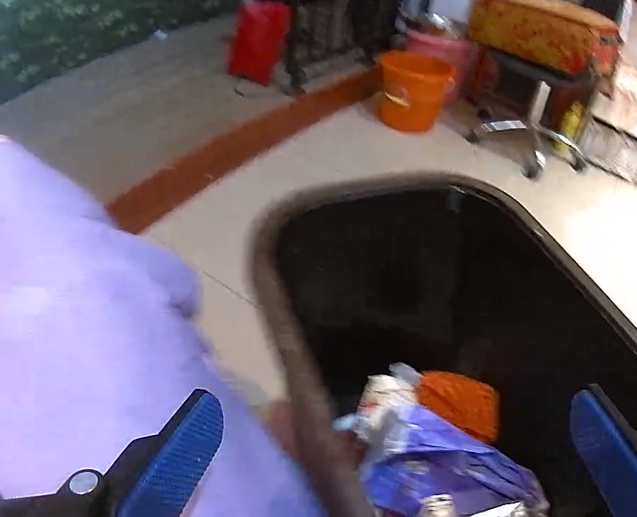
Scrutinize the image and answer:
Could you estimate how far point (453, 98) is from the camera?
1.886m

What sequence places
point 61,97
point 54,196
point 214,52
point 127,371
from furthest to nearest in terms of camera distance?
point 214,52 > point 61,97 > point 54,196 > point 127,371

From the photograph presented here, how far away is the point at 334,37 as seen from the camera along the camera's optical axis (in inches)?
63.15

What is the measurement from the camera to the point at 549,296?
0.972 feet

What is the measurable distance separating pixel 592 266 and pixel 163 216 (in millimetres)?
1302

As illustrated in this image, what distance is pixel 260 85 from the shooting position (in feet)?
5.263

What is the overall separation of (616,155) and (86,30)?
2.634 meters

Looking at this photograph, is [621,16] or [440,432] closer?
[440,432]

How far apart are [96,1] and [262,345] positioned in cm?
205.2

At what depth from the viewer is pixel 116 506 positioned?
0.213 ft

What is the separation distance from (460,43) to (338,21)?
0.523 m

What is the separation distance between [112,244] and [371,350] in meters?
0.296

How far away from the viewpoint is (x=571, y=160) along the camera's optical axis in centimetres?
158.7

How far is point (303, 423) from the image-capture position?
201mm

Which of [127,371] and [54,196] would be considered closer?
[127,371]

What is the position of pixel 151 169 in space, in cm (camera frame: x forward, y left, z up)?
(119.0, 49.4, 25.6)

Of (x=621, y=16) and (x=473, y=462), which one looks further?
(x=621, y=16)

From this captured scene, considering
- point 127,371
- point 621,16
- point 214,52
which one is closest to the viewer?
point 127,371

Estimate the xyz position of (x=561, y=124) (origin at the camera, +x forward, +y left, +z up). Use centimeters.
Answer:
(159.8, -101.7, 59.4)

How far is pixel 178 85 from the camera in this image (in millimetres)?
1623

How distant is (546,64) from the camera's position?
3.959 feet

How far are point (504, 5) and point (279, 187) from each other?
3.261 feet

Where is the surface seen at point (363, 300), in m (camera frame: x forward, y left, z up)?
(0.388, -0.040, -0.037)
